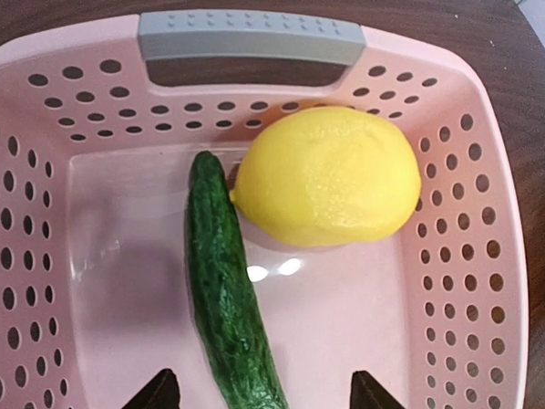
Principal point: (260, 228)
1. Work out the vector from the gripper's fingertips to the cucumber, giving x, y, z in cm along the camera axes x right, y down, z forward.
(-1.5, -1.6, 3.0)
2. Using camera axes x right, y down, z forward, what displacement in cm would take the gripper's fingertips to the lemon?
(2.4, -7.3, 1.8)
